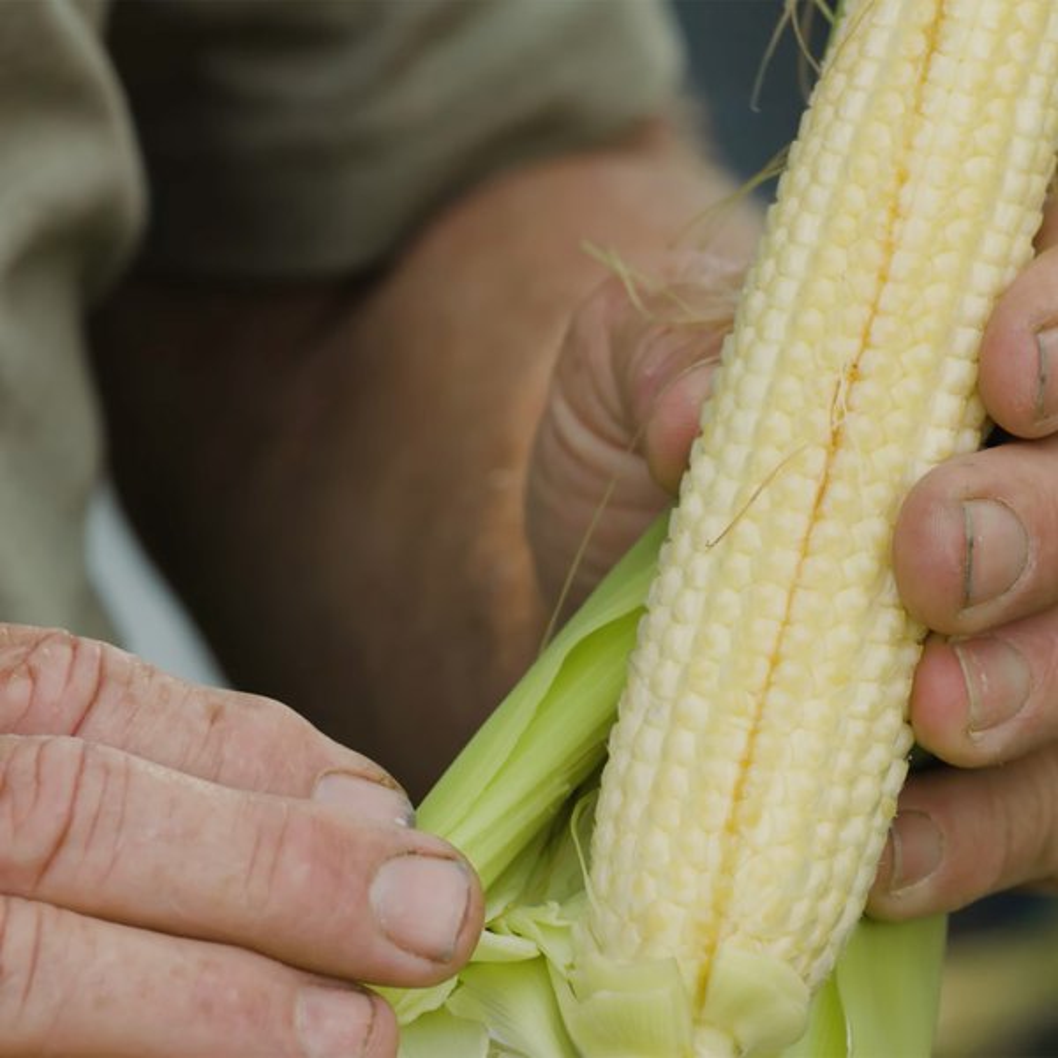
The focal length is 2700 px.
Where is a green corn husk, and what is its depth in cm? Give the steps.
Location: (545, 879)
Edges: (466, 752), (926, 1053)
Apparent size = √((926 - 466)² + (1053 - 752)²) = 550 px
Real size ≈ 6.6 cm
Distance = focal length · real size / apparent size = 2700 · 6.6 / 550 = 32.4 cm
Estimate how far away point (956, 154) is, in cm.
31.3
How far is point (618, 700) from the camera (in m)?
0.33
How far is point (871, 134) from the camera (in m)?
0.31
